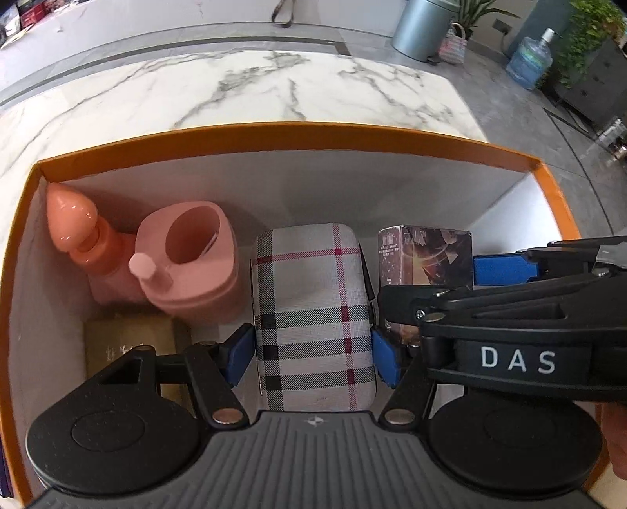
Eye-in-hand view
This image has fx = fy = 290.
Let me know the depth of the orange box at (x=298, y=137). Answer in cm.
11.4
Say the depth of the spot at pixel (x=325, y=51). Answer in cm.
102.0
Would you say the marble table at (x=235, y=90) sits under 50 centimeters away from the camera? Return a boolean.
True
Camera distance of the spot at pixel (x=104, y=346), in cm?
11.7
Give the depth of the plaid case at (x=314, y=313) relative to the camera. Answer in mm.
136
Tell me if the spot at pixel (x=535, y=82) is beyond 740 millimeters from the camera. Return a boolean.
True
